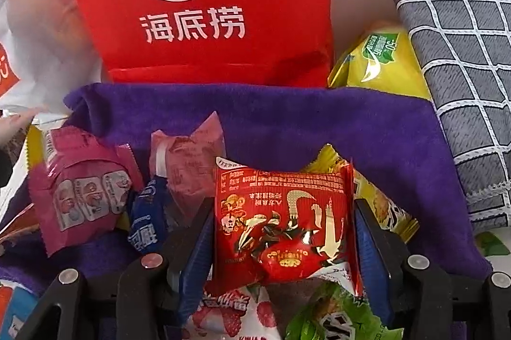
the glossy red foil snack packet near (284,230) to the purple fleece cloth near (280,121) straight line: 15 cm
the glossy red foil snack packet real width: 5 cm
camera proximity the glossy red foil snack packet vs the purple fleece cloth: the glossy red foil snack packet
